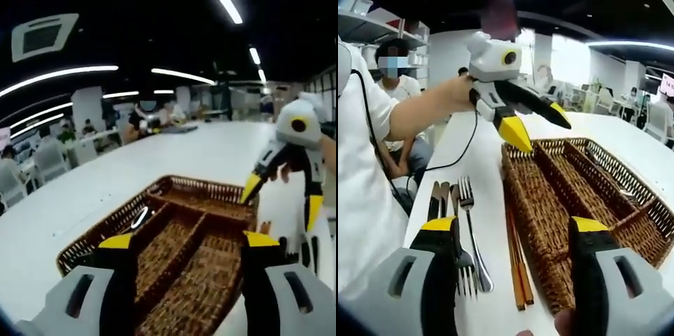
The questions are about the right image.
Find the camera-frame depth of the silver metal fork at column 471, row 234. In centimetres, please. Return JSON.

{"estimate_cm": 19.4}

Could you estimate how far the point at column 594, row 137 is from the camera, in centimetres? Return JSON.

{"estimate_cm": 49.5}

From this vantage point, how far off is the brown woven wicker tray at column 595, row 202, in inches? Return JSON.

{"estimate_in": 9.1}

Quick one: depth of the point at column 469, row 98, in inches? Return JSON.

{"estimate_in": 7.7}

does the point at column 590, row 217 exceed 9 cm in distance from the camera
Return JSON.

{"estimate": true}

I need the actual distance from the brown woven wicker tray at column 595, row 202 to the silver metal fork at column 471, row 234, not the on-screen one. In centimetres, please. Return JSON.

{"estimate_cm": 21.8}

